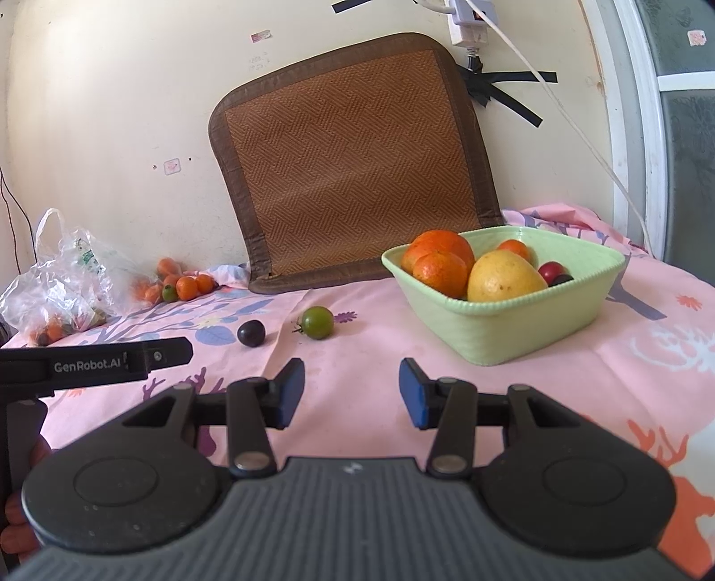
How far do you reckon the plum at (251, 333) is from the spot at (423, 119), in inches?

14.2

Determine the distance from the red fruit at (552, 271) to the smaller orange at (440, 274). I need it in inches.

4.8

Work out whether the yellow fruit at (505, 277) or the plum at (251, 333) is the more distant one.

plum

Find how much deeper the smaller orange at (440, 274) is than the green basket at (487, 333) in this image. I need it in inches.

1.5

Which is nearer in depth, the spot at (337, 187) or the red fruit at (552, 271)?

red fruit at (552, 271)

